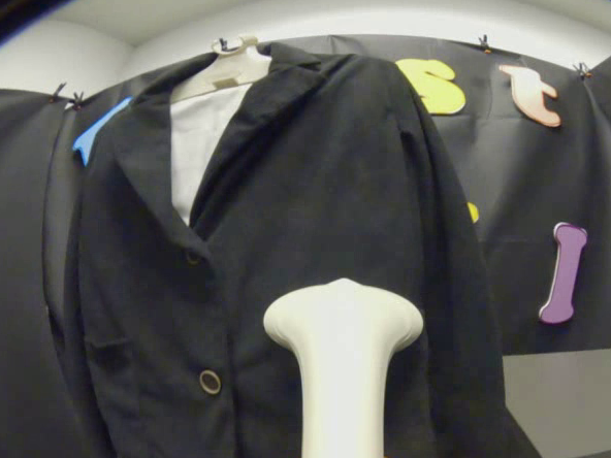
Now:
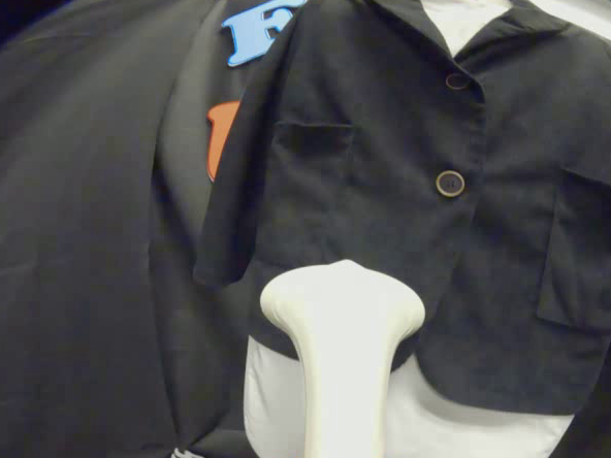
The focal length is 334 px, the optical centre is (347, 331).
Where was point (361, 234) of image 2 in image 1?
[164, 421]
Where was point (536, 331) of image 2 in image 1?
out of view
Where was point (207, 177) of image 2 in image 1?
hidden
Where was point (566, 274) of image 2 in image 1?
hidden
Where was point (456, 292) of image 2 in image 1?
[256, 454]
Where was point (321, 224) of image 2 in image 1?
[136, 416]
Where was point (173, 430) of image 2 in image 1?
out of view
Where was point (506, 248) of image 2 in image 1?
[280, 409]
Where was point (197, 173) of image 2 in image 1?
hidden
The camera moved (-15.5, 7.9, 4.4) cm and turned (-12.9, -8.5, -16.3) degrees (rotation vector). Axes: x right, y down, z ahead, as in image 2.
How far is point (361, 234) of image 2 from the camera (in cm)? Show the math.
Match in image 1: (164, 421)
Lens distortion: too large to triangulate
Depth by eye ≈ 26.3 cm
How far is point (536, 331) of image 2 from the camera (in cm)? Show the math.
Match in image 1: out of view, so can't triangulate
Depth by eye ≈ 25.2 cm
